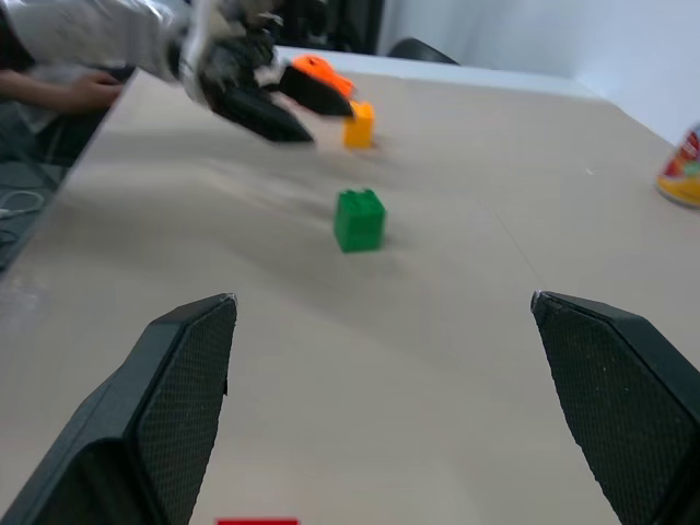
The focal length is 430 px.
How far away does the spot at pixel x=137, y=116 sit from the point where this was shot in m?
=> Around 0.465 m.
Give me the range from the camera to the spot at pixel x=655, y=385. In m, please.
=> Around 0.063 m.
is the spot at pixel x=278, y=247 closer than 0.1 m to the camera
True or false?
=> False
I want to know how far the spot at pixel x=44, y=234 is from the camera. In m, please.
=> About 0.307 m from the camera.
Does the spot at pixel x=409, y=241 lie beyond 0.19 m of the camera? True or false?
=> True
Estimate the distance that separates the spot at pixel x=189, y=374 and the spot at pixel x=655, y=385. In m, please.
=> About 0.072 m apart.
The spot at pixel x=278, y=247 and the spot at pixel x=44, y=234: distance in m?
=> Approximately 0.167 m.
